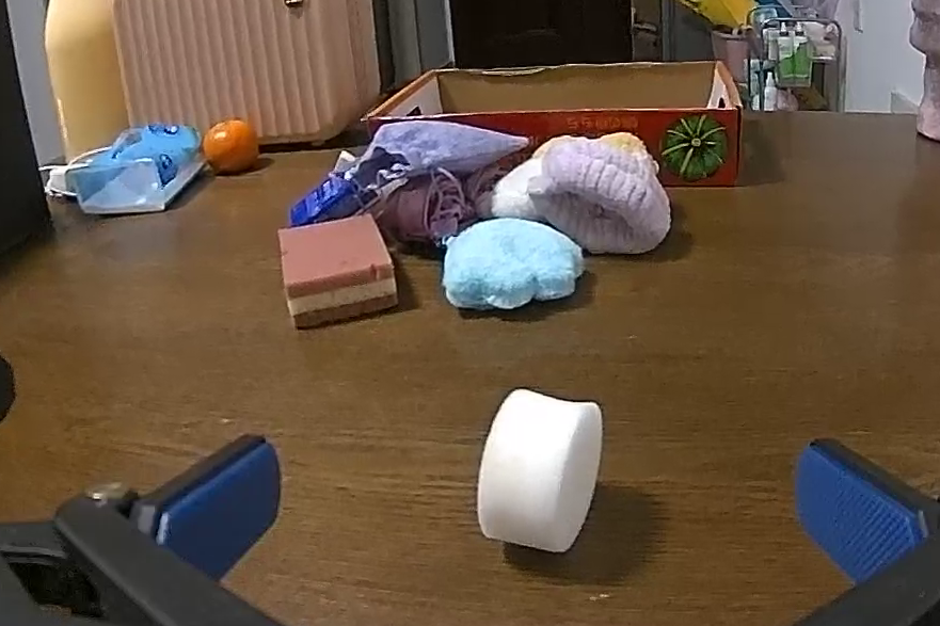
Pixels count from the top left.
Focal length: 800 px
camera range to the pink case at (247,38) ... 0.843 m
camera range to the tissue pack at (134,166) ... 0.716 m
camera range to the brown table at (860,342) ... 0.434 m
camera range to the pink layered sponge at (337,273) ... 0.492 m
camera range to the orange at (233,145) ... 0.820 m
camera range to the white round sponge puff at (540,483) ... 0.280 m
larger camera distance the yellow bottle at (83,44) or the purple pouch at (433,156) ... the yellow bottle
